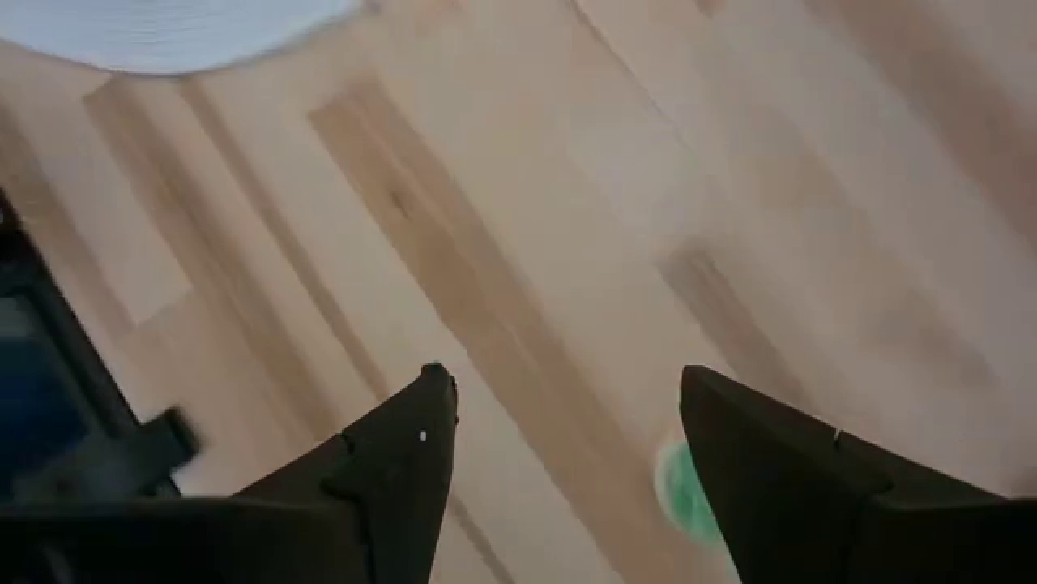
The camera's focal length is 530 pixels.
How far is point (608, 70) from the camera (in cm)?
23.4
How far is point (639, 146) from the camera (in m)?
0.230
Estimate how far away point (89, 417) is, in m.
0.230
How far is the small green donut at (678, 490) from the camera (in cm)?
20.5
